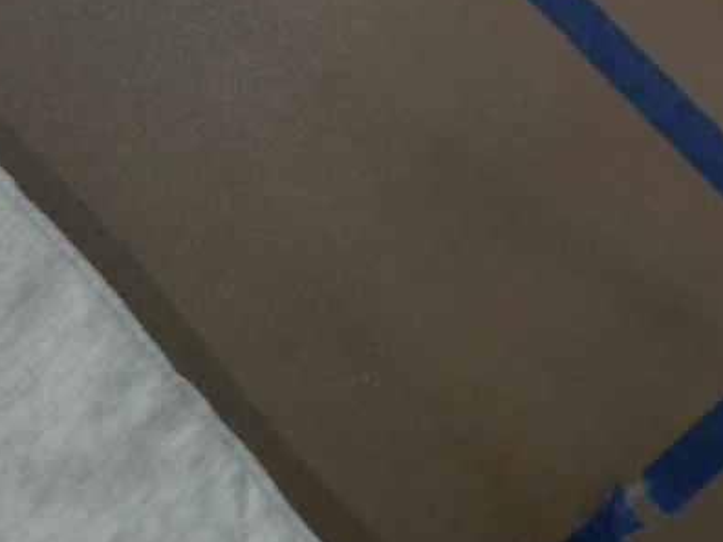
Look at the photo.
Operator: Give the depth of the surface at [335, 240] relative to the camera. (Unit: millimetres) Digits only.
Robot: 182
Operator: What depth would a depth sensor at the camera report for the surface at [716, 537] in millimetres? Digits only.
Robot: 161
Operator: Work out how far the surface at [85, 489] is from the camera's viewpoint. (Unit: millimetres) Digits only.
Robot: 173
